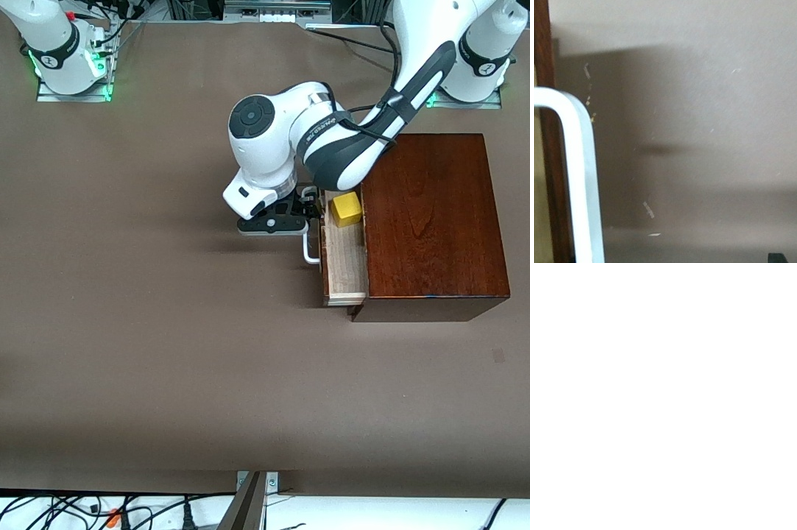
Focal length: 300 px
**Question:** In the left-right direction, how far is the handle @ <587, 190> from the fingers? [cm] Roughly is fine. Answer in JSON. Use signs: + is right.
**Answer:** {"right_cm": -4}

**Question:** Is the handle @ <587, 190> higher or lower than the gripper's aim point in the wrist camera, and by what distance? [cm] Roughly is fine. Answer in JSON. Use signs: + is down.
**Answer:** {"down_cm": -5}

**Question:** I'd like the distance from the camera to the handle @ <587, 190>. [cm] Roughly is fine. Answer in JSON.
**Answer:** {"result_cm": 12}

